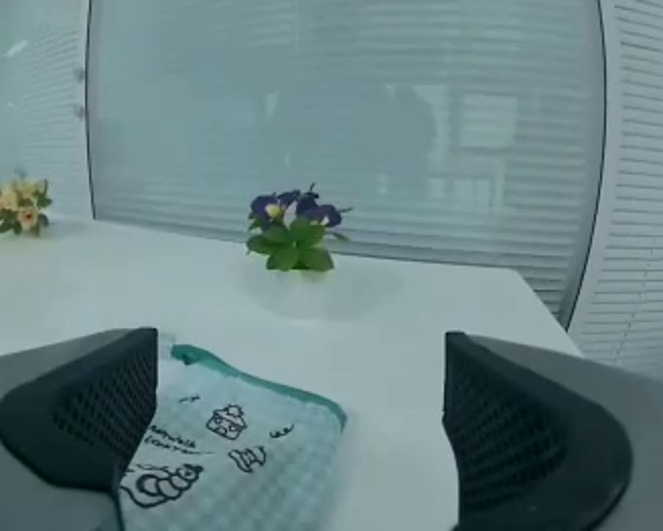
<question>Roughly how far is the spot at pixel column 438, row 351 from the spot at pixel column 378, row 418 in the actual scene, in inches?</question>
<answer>4.3 inches.</answer>
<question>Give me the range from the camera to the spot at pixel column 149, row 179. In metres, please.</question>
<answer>0.575 metres.</answer>
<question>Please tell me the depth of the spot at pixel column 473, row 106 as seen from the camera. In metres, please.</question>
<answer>0.424 metres.</answer>
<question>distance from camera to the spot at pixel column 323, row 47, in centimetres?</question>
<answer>42.2 centimetres.</answer>
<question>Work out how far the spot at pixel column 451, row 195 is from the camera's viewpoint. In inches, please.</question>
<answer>19.3 inches.</answer>
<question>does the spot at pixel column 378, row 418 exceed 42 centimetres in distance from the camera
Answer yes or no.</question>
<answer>No.</answer>
